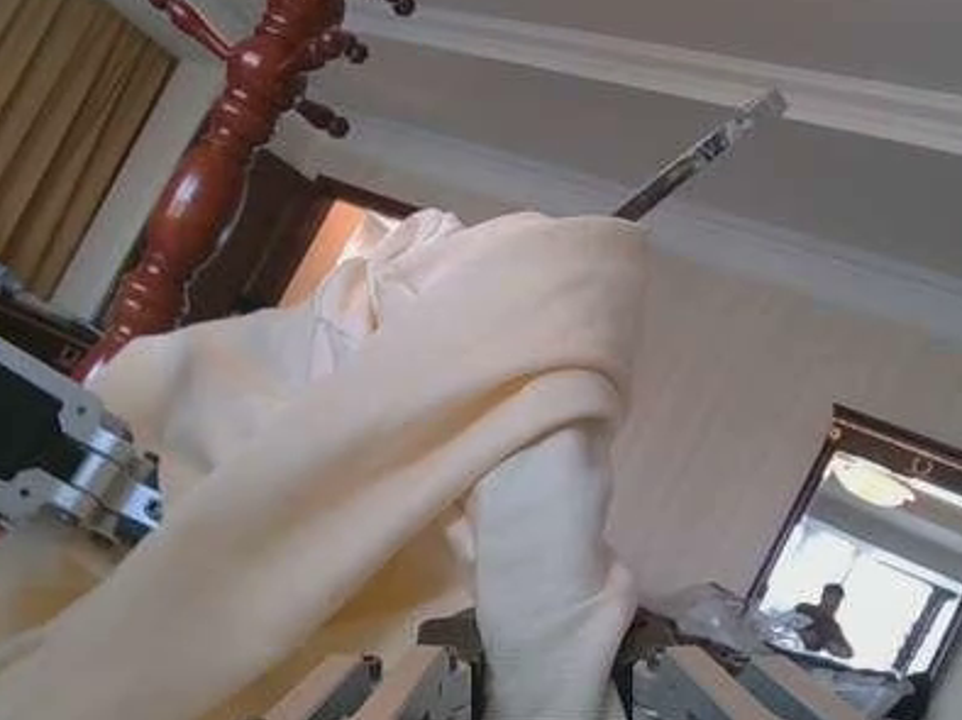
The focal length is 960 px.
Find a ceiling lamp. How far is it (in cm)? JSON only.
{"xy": [872, 484], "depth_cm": 350.3}
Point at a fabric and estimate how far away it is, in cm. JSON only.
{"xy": [30, 81], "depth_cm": 487.7}
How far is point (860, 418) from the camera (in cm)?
359.6
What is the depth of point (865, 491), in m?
3.51
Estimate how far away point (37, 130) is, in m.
4.96
